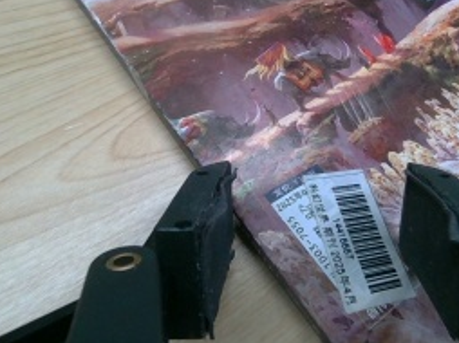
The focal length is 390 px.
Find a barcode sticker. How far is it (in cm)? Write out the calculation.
Pixel: (369, 275)
Edge pixels: (326, 173), (381, 304)
Span in the image = sqrt((381 - 326)^2 + (304 - 173)^2) = 142 px
True span: about 3.4 cm
Depth = focal length * true span / span in the image = 390 * 3.4 / 142 = 9.3 cm
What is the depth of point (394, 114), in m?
0.12
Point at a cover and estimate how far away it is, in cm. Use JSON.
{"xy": [320, 64], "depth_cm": 13.1}
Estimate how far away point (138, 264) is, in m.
0.07
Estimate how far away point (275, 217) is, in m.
0.09
